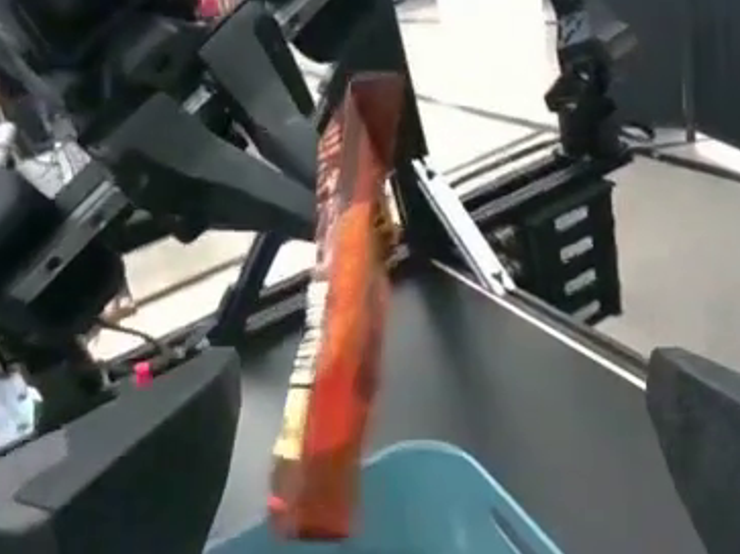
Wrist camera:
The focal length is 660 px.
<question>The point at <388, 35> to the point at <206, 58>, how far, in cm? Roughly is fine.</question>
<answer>41 centimetres</answer>
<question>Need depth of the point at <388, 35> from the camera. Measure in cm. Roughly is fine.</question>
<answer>58 centimetres</answer>
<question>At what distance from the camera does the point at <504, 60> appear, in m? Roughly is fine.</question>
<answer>3.92 metres</answer>
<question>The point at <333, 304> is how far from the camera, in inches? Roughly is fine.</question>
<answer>6 inches</answer>
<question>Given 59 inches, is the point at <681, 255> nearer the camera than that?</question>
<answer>no</answer>
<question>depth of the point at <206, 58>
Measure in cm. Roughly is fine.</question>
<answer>20 centimetres</answer>
